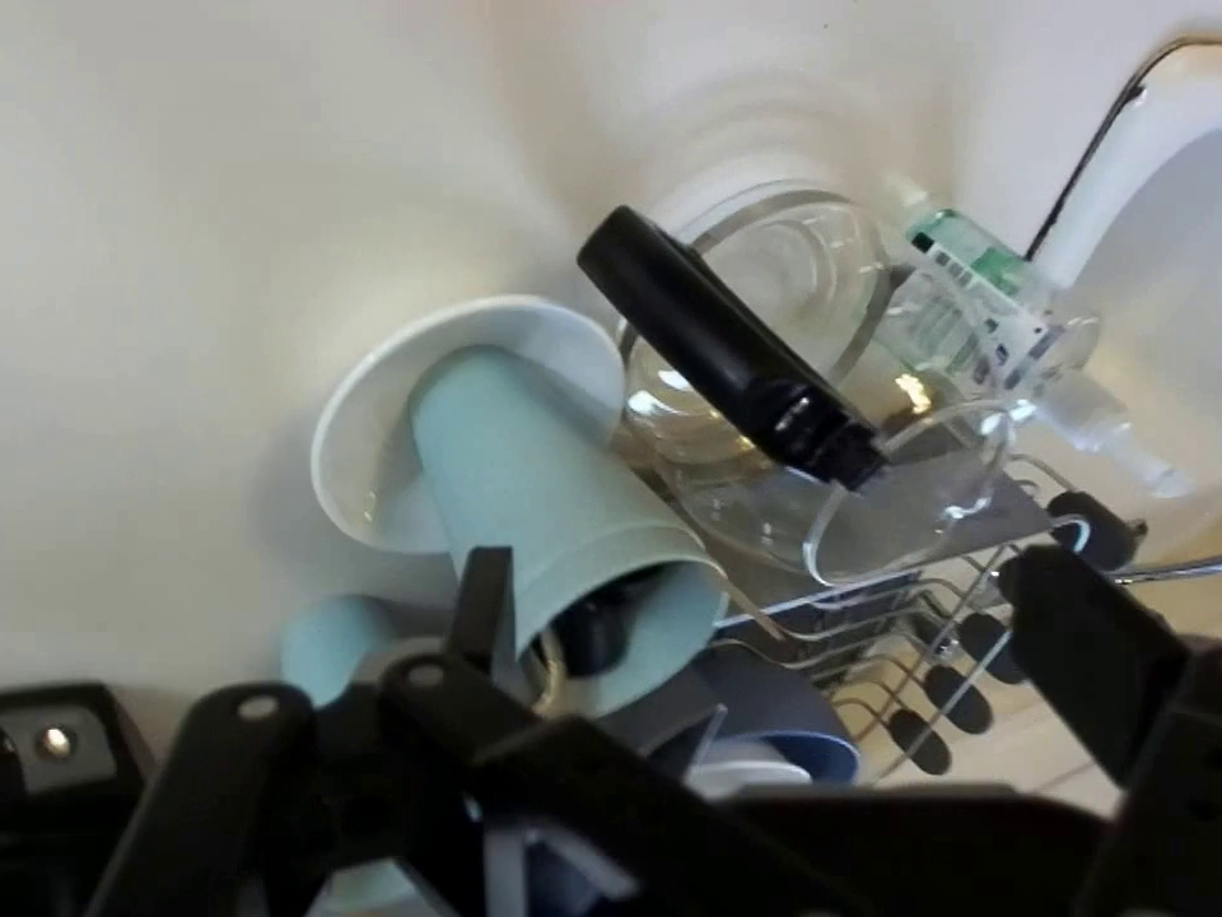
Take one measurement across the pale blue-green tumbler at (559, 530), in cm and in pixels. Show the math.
Actual span ≈ 15.9 cm
Edges: (441, 363), (665, 679)
Apparent span = √((665 − 441)² + (679 − 363)²) = 387 px
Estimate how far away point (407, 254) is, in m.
0.355
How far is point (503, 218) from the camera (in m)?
0.364
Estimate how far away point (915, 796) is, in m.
0.096
